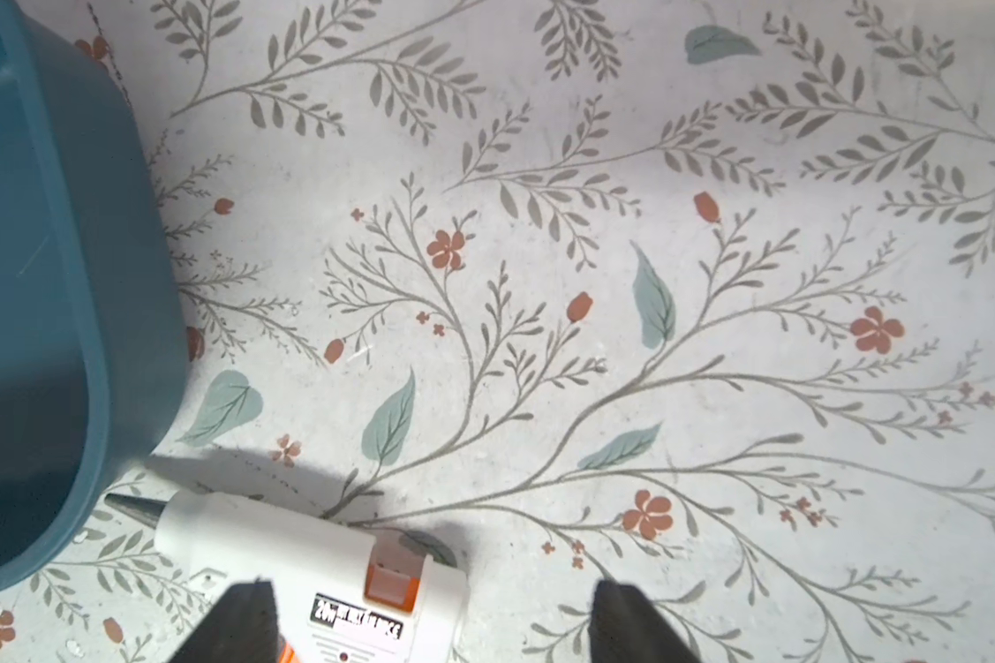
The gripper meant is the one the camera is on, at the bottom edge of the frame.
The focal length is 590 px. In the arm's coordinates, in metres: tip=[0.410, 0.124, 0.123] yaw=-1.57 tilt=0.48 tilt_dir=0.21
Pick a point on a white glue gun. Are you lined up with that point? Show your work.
White glue gun: at (370, 601)
Where the gripper would land: (468, 442)
Gap right in the picture ≈ -0.029 m
Gap up in the picture ≈ -0.043 m
Picture right, in the arm's axes = (cos(yaw), sin(yaw)) = (cos(-1.57), sin(-1.57)) = (0.001, -1.000)
Picture up, in the arm's axes = (-sin(yaw), cos(yaw)) = (1.000, 0.001)
Move = gap right × picture right + gap up × picture up = -0.029 × (0.001, -1.000) + (-0.043) × (1.000, 0.001) = (-0.043, 0.029) m
Goal = tip + move = (0.410, 0.124) + (-0.043, 0.029) = (0.367, 0.153) m
Length of the move = √((-0.043)² + 0.029²) = 0.052 m
Lined up (within 0.02 m)? 0.052 ≥ 0.02, so no
